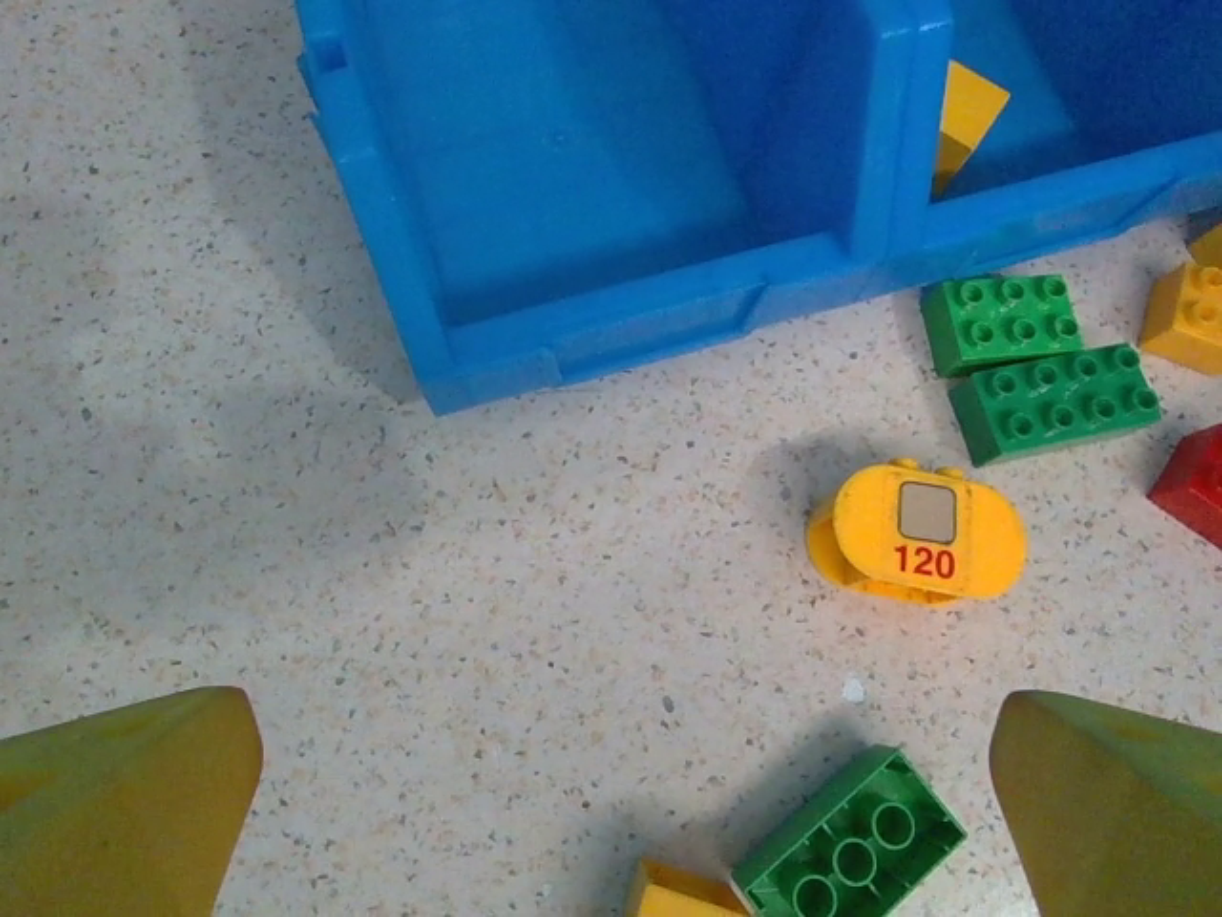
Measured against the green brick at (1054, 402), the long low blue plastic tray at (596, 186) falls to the left in the image.
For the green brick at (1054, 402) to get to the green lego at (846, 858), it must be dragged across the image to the left.
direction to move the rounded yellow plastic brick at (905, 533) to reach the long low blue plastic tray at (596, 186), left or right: left
